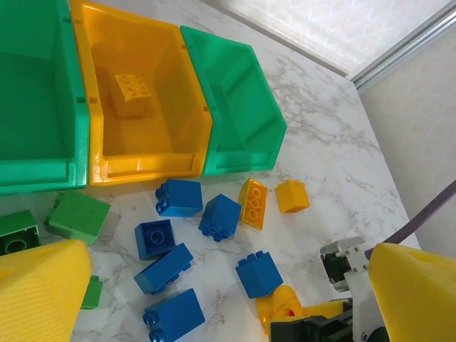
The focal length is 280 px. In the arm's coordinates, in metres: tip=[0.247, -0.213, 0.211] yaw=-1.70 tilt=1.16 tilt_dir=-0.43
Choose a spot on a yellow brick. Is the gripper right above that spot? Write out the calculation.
Yellow brick: at (132, 92)
Going straight down, the gripper lands at: (98, 305)
Gap right in the image ~ -0.024 m (measured parallel to the ground, though from here the point appears right of the landing spot)
Gap up in the image ~ 0.203 m
Image right, in the arm's axes = (cos(yaw), sin(yaw)) = (cos(-1.70), sin(-1.70)) = (-0.129, -0.992)
Image up, in the arm's axes = (-sin(yaw), cos(yaw)) = (0.992, -0.129)
Move = gap right * image right + gap up * image up = -0.024 * (-0.129, -0.992) + 0.203 * (0.992, -0.129) = (0.204, -0.002) m
Goal = tip + move = (0.247, -0.213) + (0.204, -0.002) = (0.451, -0.215) m
Distance to move = sqrt(0.204**2 + (-0.002)**2) = 0.204 m
Lined up (within 0.02 m)? 0.204 >= 0.02, so no
